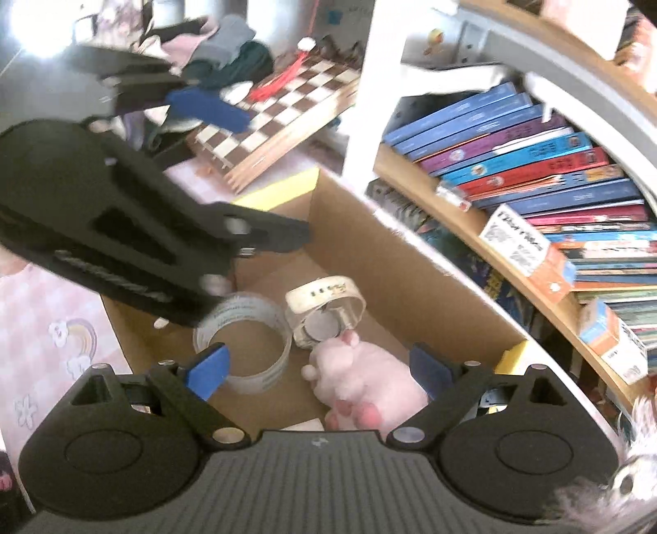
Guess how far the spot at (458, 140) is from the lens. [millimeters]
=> About 375 mm from the camera.
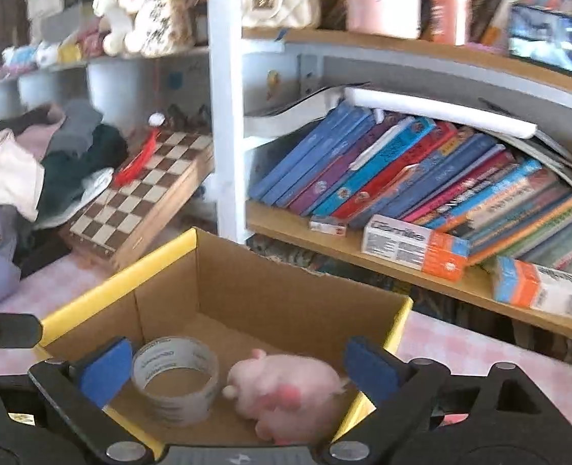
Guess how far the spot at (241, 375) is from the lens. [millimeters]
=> About 311 mm from the camera.
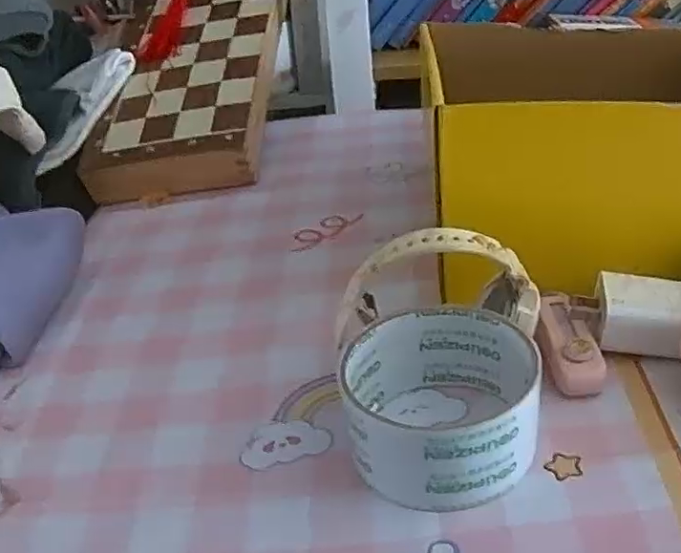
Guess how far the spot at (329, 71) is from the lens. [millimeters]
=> About 686 mm from the camera.
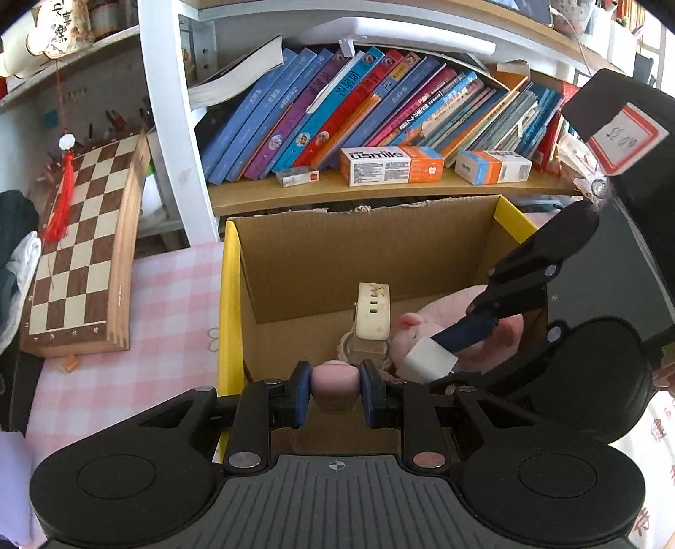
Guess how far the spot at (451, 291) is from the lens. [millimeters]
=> About 320 mm from the camera.
